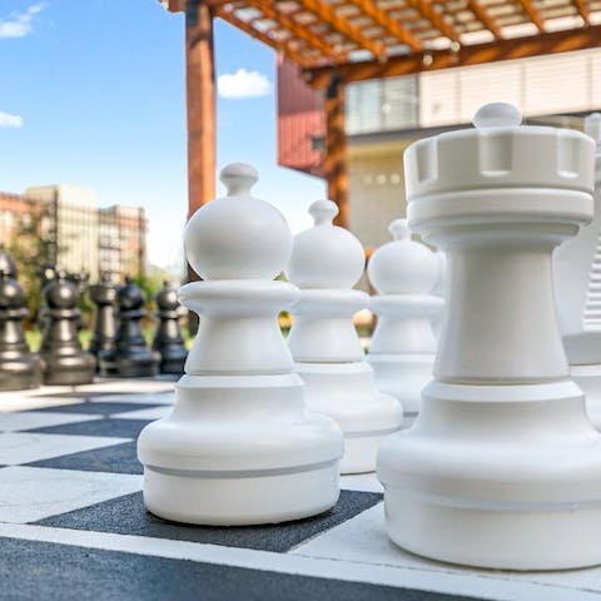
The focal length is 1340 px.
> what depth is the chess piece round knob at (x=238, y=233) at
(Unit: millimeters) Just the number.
1705
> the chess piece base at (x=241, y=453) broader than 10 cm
Yep.
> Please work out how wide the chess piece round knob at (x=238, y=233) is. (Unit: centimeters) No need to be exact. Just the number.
13
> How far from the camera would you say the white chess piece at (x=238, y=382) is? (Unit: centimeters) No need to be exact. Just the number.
169
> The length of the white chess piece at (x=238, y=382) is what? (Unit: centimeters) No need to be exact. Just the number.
45
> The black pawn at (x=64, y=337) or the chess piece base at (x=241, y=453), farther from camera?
black pawn
